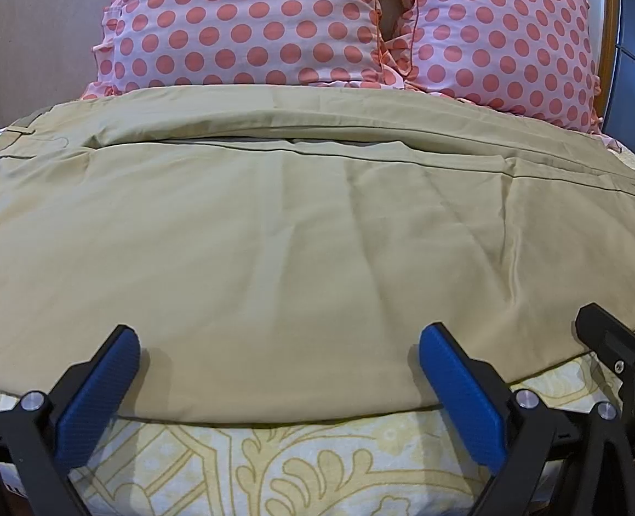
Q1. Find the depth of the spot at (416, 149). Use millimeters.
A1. 272mm

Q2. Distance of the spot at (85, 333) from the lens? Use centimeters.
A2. 11.0cm

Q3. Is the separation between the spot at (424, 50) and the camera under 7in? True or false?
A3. False

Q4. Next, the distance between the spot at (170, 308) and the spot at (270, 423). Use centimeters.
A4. 6.3cm

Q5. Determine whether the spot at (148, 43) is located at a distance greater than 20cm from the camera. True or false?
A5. True

